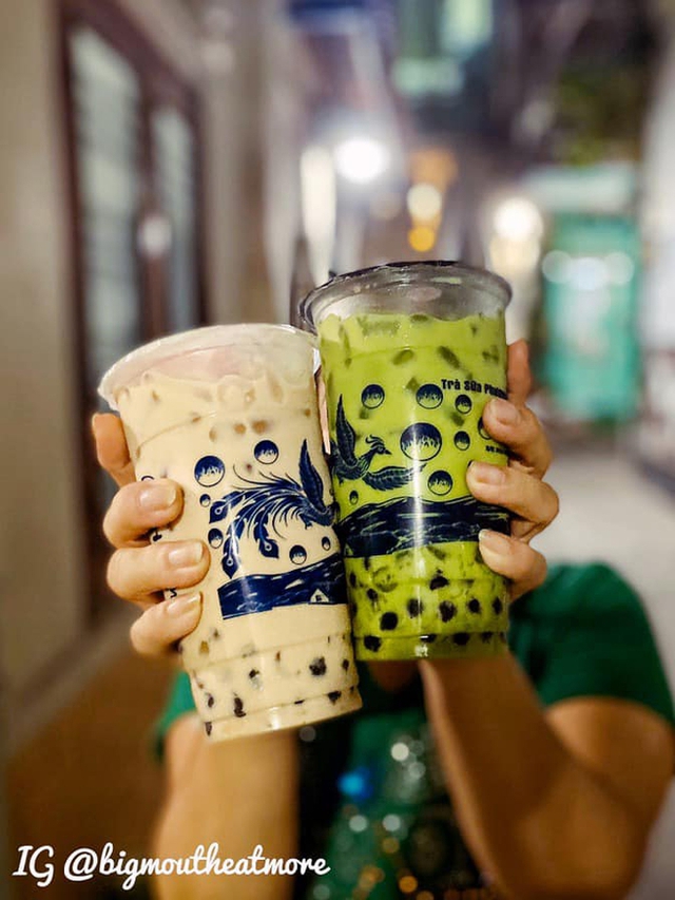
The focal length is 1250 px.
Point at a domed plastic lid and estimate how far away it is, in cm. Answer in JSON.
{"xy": [212, 356], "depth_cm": 57.1}
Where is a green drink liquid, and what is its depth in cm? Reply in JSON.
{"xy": [417, 480], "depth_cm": 55.5}
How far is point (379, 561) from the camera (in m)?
0.560
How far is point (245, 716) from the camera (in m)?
0.556
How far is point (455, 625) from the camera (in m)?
0.563
